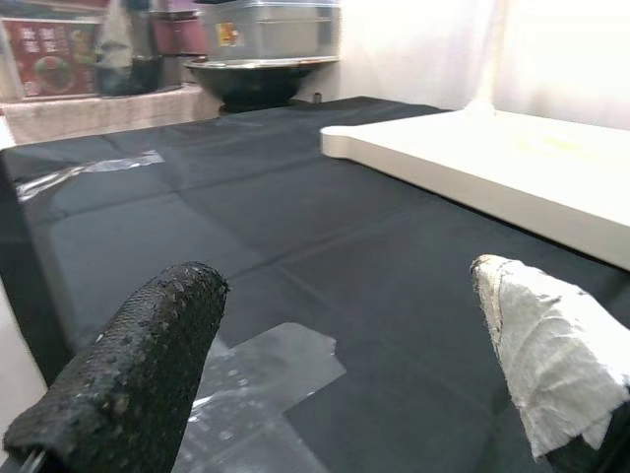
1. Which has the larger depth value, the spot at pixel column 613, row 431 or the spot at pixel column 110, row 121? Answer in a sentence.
Of the spot at pixel column 613, row 431 and the spot at pixel column 110, row 121, the one sitting further away is the spot at pixel column 110, row 121.
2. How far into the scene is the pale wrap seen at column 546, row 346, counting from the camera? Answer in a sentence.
The distance between the camera and the pale wrap seen at column 546, row 346 comes out to 7.2cm.
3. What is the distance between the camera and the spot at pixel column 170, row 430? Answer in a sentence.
The z-distance from the camera to the spot at pixel column 170, row 430 is 7.0cm.
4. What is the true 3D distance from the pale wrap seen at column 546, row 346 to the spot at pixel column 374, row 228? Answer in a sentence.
In the real scene, the pale wrap seen at column 546, row 346 and the spot at pixel column 374, row 228 are separated by 30.4cm, point to point.
